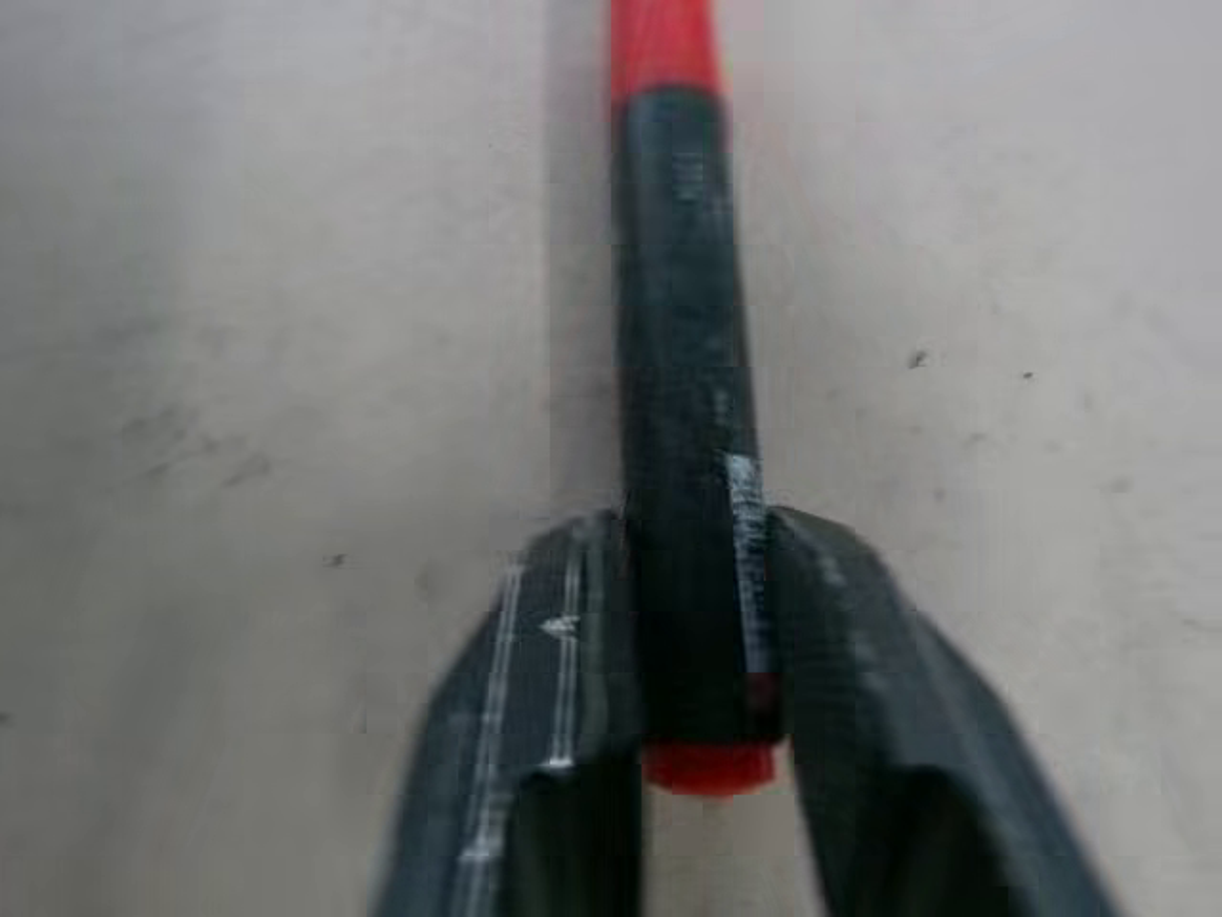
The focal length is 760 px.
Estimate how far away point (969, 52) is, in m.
0.13
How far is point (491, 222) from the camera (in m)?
0.12
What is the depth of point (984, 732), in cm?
6.2
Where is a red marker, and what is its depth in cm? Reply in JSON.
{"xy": [678, 363], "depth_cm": 9.6}
